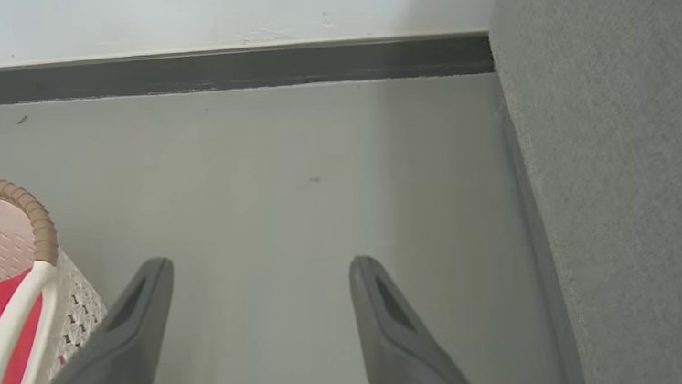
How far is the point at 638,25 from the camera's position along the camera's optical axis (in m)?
0.19

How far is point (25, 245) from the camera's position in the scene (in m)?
0.28

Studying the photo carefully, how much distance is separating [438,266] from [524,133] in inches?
4.91

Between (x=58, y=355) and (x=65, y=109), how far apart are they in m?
0.38

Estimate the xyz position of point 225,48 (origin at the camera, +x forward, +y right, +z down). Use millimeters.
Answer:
(469, -119, -147)

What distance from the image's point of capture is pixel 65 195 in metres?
0.42

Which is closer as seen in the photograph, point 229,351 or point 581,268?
point 581,268

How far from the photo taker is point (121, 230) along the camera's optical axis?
15.67 inches

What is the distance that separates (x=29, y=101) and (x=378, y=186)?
0.43 m

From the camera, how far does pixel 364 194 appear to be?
1.354 feet

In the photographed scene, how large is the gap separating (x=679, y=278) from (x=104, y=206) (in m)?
0.43

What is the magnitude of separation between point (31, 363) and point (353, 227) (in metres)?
0.27

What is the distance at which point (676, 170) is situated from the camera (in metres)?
0.17

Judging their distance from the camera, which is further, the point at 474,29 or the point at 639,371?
the point at 474,29

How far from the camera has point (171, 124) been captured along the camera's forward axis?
47.4 cm

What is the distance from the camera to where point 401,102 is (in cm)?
47.3

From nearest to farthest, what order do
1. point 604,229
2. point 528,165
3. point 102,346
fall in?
point 102,346
point 604,229
point 528,165

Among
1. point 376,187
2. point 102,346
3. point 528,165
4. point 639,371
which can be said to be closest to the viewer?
point 102,346

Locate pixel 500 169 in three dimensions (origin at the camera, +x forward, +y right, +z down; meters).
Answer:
(0.420, 0.139, -0.018)

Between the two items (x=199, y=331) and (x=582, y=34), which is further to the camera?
(x=199, y=331)

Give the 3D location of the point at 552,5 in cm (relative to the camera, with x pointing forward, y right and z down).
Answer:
(26.6, 11.1, -9.8)

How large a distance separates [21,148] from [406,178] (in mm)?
420

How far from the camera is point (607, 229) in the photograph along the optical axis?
0.20 m
